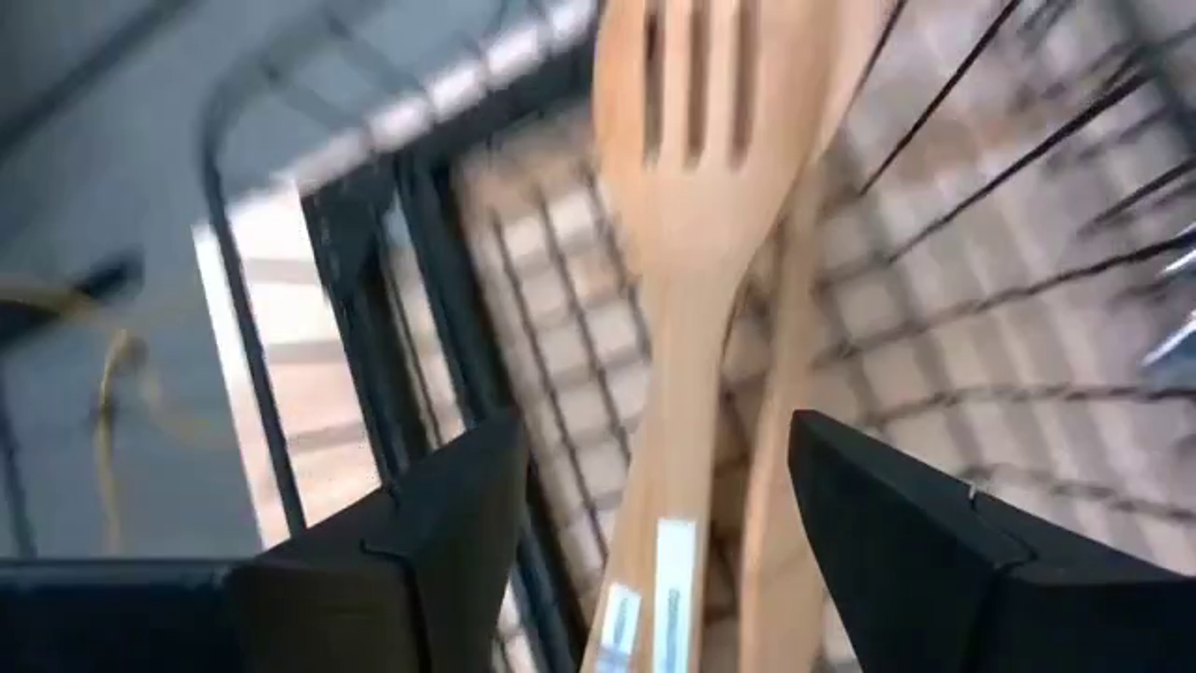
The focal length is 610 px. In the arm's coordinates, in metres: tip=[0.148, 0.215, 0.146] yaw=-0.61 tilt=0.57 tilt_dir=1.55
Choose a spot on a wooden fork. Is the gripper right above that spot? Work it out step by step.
Wooden fork: pixel (683, 281)
Where the gripper would land: (740, 429)
Offset right in the image ≈ -0.006 m
Offset up in the image ≈ 0.042 m
Image right, in the arm's axes = (cos(yaw), sin(yaw)) = (cos(-0.61), sin(-0.61)) = (0.820, -0.573)
Image up, in the arm's axes = (-sin(yaw), cos(yaw)) = (0.573, 0.820)
Move = offset right * image right + offset up * image up = -0.006 * (0.820, -0.573) + 0.042 * (0.573, 0.820) = (0.019, 0.038) m
Target = tip + move = (0.148, 0.215) + (0.019, 0.038) = (0.167, 0.253) m
Distance to move = sqrt(0.019^2 + 0.038^2) = 0.042 m
Lined up (within 0.02 m)? 0.042 >= 0.02, so no
